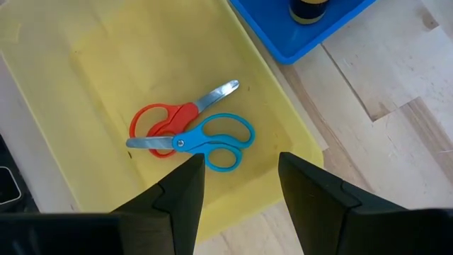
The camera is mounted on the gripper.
Operator: What do the fingertips have to move, sideways, up/down and forward/back, to reach the yellow tray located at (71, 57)?
Options: 7 inches to the left, 2 inches down and 7 inches forward | 7 inches to the left, 2 inches up and 7 inches forward | 7 inches to the right, 2 inches up and 7 inches forward | 7 inches to the right, 2 inches down and 7 inches forward
Robot: 7 inches to the left, 2 inches up and 7 inches forward
